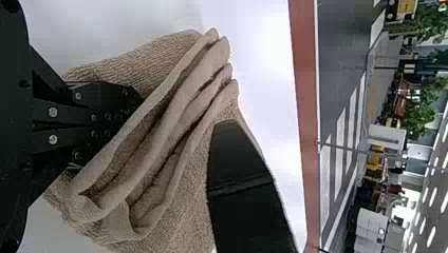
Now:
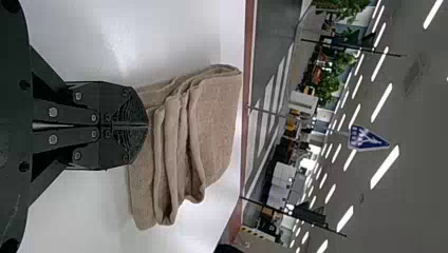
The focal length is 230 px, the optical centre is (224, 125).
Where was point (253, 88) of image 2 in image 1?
[321, 122]
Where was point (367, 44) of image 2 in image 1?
out of view
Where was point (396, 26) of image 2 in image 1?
out of view
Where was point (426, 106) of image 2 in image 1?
out of view
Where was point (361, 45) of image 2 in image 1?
out of view
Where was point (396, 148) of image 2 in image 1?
out of view
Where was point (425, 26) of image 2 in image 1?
out of view
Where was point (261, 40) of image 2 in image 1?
[327, 72]
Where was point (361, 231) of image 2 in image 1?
out of view
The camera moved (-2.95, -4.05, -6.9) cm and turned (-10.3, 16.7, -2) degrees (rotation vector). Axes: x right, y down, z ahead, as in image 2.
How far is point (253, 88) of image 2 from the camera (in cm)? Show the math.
Same point in image 1: (321, 122)
Lens distortion: small
Corrected for the turn = (321, 122) rotated by (10.3, -16.7, 2) degrees = (250, 84)
Parallax in y = 84 - 88 = -4 px, too small to triangulate
Depth ≈ 378.1 cm
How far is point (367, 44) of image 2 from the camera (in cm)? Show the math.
Same point in image 1: out of view, so can't triangulate
Depth ≈ 567.8 cm
